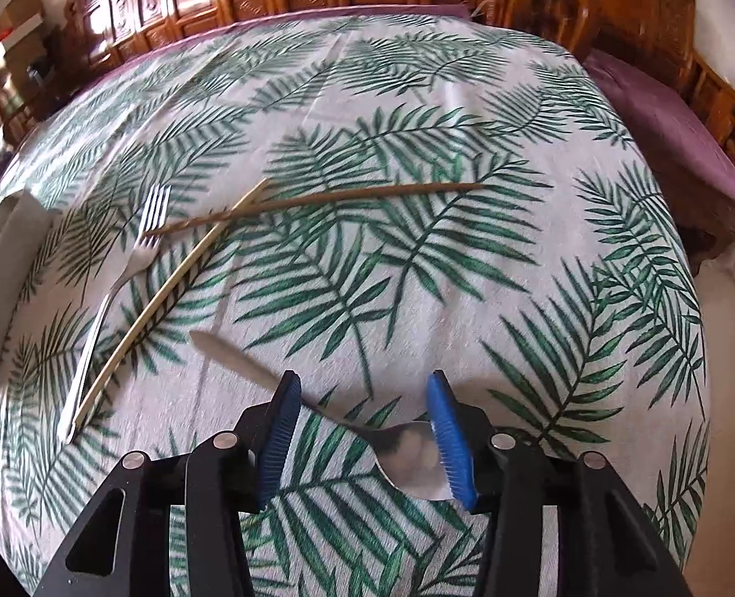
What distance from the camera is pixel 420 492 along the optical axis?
108 millimetres

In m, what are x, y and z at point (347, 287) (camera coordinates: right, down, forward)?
(-0.009, -0.005, 0.148)

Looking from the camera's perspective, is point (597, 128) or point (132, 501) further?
point (597, 128)

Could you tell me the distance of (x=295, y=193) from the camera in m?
0.176

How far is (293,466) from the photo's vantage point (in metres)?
0.115

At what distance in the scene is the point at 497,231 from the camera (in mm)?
157

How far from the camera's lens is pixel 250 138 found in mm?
207

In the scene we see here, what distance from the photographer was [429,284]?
0.478 feet

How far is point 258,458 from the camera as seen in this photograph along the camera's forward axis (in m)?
0.071

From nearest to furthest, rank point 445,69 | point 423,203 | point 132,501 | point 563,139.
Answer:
1. point 132,501
2. point 423,203
3. point 563,139
4. point 445,69

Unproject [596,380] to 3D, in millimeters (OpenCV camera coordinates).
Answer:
(109, 38, 120)

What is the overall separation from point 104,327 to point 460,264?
20.9 centimetres

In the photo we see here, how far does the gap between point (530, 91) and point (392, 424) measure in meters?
0.300

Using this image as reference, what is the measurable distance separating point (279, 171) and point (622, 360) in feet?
0.736

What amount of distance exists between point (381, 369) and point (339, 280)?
0.046m

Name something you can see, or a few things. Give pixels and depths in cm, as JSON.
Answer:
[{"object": "metal spoon", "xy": [407, 455], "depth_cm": 11.5}]

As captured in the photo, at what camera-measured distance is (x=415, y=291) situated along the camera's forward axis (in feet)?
0.475

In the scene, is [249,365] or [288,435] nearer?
[288,435]
